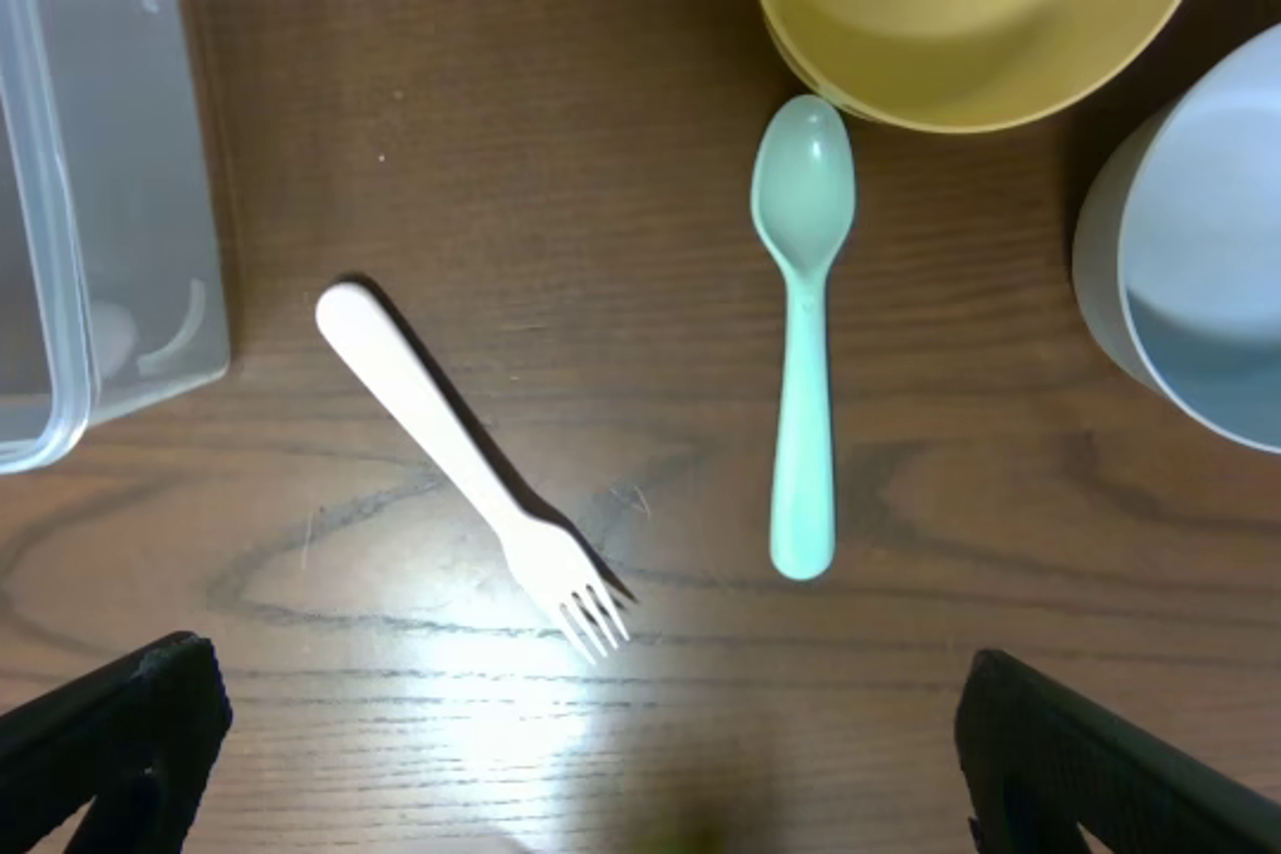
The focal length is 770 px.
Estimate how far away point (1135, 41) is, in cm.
19.9
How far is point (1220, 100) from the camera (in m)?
0.238
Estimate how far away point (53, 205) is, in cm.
17.5
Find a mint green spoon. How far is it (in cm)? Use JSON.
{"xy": [805, 164], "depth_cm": 24.5}
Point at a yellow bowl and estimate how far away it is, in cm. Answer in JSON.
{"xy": [947, 67], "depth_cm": 24.0}
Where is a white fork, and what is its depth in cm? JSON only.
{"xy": [551, 568], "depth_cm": 27.9}
